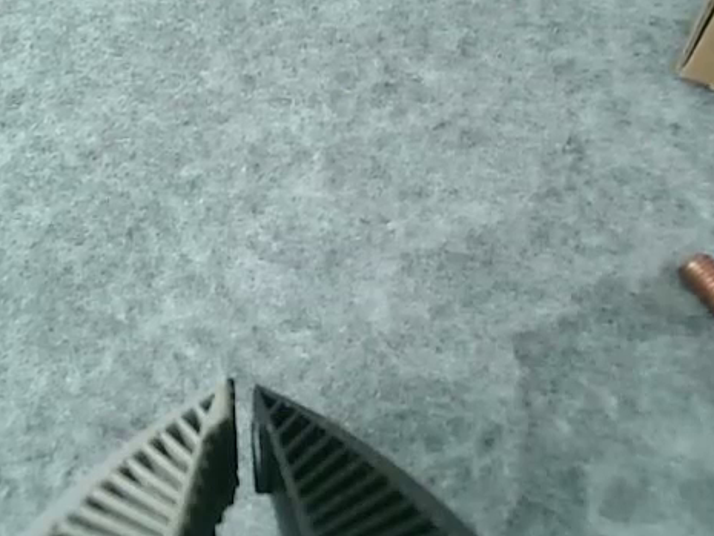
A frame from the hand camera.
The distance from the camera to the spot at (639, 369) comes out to 0.173 m.
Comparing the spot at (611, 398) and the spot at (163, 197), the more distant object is the spot at (163, 197).
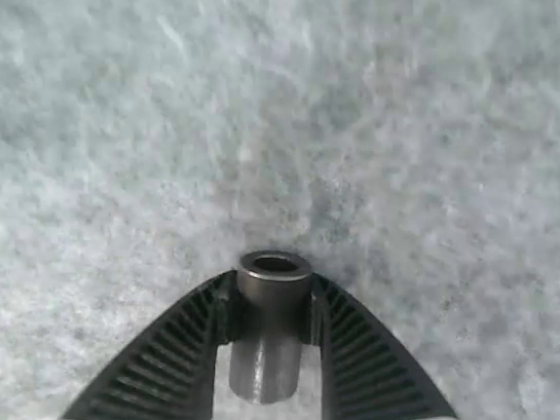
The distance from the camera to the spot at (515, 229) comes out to 0.119 m.
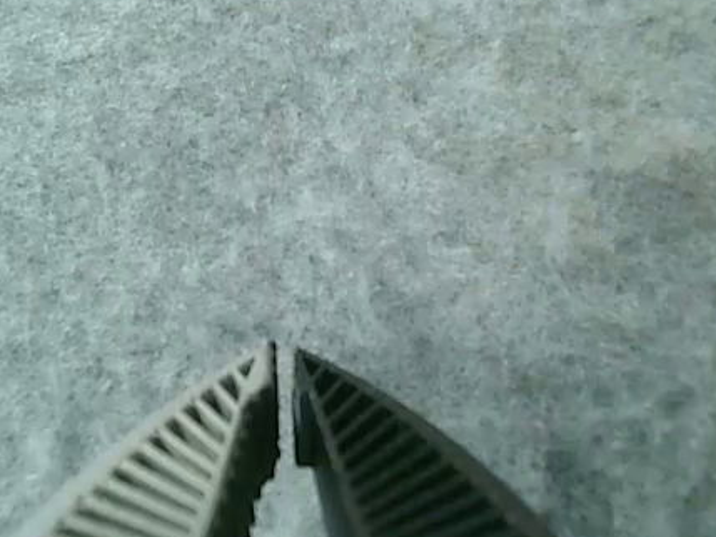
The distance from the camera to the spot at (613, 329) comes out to 0.159 m.
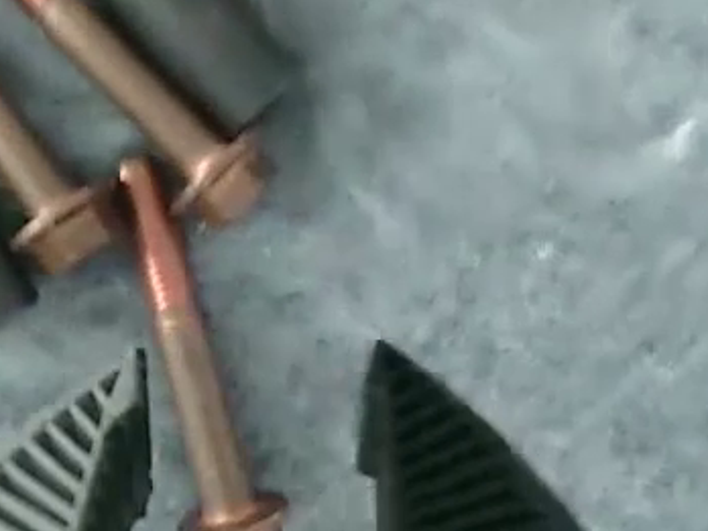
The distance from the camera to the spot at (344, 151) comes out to 0.168 m.
